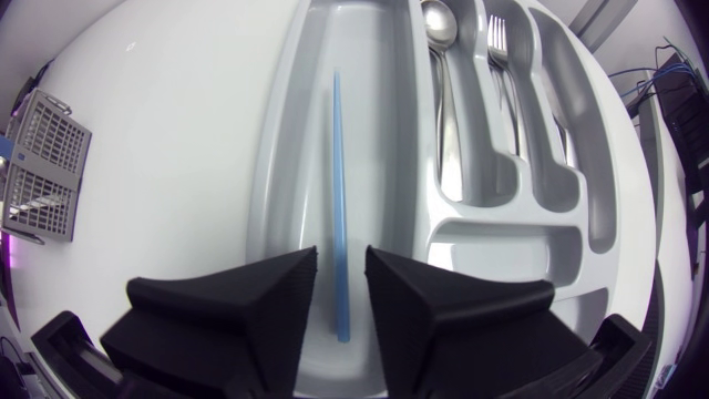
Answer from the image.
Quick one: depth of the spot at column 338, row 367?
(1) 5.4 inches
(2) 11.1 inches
(1)
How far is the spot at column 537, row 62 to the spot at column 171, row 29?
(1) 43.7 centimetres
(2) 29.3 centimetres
(1)
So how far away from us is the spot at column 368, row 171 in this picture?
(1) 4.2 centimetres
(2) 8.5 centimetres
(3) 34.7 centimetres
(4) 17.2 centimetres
(4)
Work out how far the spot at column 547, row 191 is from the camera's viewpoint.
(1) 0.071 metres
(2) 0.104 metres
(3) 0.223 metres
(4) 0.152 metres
(4)
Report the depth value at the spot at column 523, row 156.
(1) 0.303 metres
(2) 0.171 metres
(2)
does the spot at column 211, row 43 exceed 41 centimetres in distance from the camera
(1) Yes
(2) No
(2)
